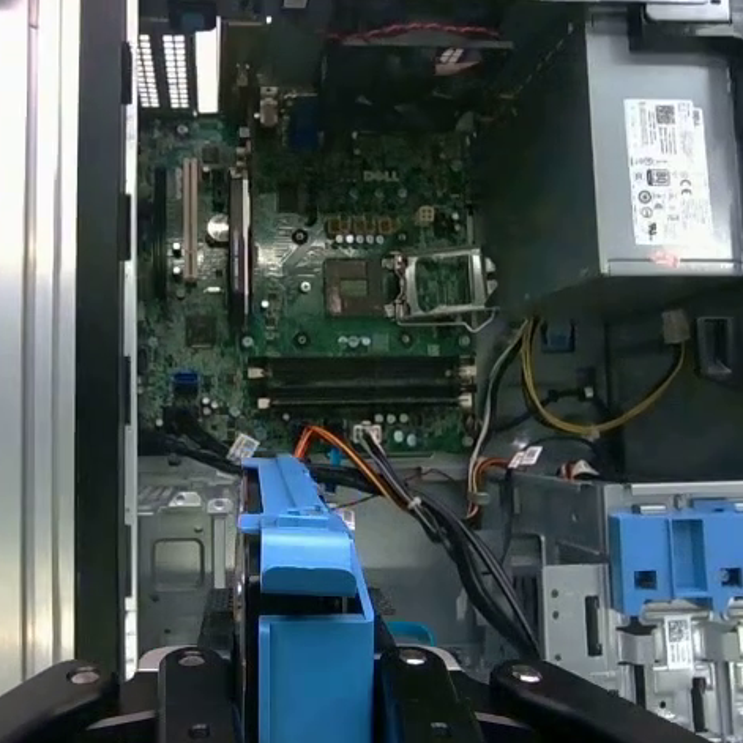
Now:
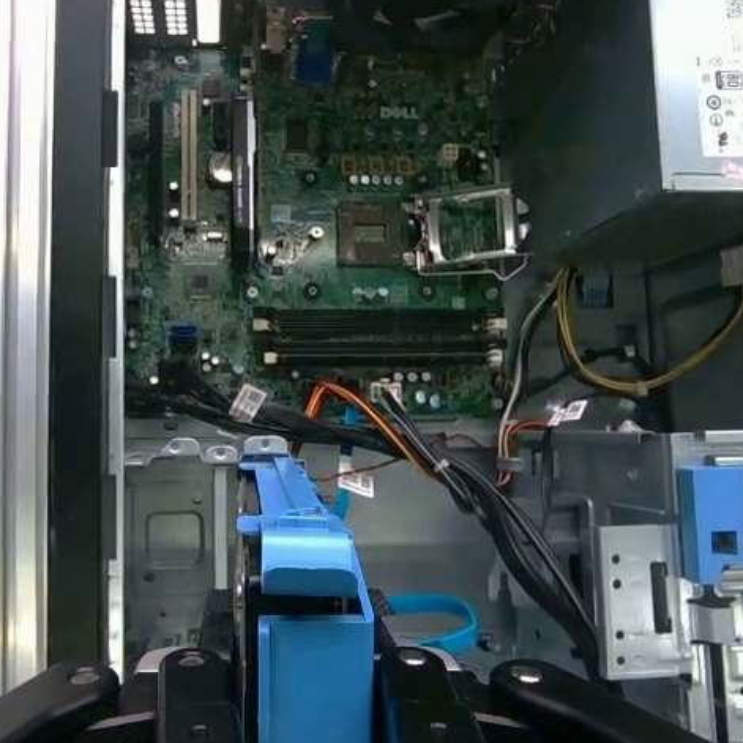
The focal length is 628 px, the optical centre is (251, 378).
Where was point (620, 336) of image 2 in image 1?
[580, 378]
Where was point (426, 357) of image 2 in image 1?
[403, 402]
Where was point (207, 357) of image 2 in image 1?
[207, 401]
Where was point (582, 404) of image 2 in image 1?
[538, 449]
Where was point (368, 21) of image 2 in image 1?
[351, 103]
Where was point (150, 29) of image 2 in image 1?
[155, 103]
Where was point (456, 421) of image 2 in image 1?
[431, 457]
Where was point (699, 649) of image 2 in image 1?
[625, 669]
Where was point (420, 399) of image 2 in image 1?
[398, 438]
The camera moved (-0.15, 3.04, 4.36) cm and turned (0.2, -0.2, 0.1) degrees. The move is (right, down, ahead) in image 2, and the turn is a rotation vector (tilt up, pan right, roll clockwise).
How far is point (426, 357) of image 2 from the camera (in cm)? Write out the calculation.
Match in image 1: (403, 402)
Lens distortion: small
Without the rotation = (403, 402) rotated by (-0.2, 0.2, -0.1) degrees = (405, 404)
Shift in y = 404 − 357 = 47 px
Pixels from centre = 404 − 378 = 26 px
Depth = (focal length × move down − pixels from centre × move ahead) ÷ shift = (628 × 3.04 − 26 × 4.36) ÷ 47 = (1909.12 − 113.36) ÷ 47 = 1795.76 ÷ 47 = 38.2 cm
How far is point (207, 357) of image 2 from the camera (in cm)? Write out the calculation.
Match in image 1: (207, 401)
Lens distortion: small
Without the rotation = (207, 401) rotated by (-0.2, 0.2, -0.1) degrees = (209, 403)
Shift in y = 403 − 357 = 46 px
Pixels from centre = 403 − 378 = 25 px
Depth = (focal length × move down − pixels from centre × move ahead) ÷ shift = (628 × 3.04 − 25 × 4.36) ÷ 46 = (1909.12 − 109) ÷ 46 = 1800.12 ÷ 46 = 39.1 cm
